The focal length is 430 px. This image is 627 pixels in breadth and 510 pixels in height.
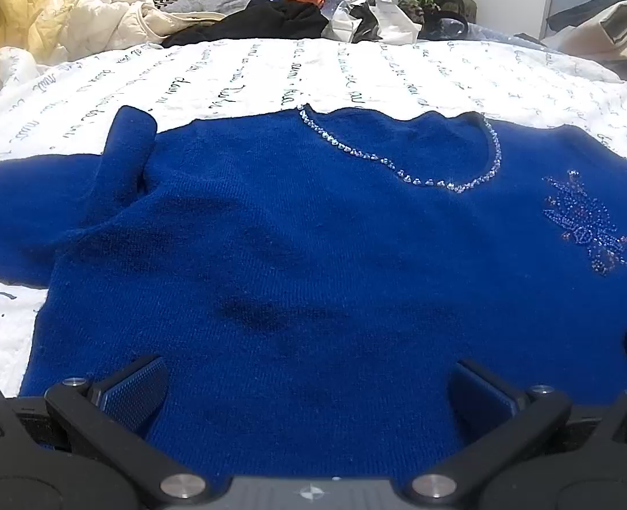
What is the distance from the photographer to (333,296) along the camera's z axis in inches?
6.77

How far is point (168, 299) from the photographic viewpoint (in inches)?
6.53

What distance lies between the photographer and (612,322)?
16.3 cm

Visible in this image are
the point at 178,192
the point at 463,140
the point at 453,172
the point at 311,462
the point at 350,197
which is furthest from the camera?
the point at 463,140

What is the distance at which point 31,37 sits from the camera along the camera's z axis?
1.867 feet

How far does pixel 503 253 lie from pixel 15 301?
0.794 feet

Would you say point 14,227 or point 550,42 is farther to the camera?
point 550,42

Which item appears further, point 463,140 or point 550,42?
point 550,42

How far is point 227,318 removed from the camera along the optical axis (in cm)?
16.1

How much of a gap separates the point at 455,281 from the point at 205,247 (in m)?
0.112

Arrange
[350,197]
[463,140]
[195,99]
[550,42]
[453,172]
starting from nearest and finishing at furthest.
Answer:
[350,197] → [453,172] → [463,140] → [195,99] → [550,42]

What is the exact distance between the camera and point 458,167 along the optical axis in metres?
0.275

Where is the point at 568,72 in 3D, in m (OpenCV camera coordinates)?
(0.475, -0.342, 0.637)

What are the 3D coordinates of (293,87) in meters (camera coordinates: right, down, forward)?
(-0.020, -0.173, 0.415)

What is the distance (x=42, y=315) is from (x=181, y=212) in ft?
0.264

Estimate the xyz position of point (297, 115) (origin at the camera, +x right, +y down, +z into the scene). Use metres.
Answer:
(-0.013, -0.112, 0.330)

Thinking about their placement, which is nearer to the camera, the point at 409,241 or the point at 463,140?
the point at 409,241

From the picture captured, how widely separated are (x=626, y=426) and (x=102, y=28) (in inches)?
31.93

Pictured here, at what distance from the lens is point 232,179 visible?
9.38 inches

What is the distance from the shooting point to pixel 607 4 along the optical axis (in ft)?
4.258

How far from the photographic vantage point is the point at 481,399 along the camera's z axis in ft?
0.355

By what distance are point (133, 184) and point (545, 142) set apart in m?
0.326

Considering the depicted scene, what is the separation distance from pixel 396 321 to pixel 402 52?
56.1cm
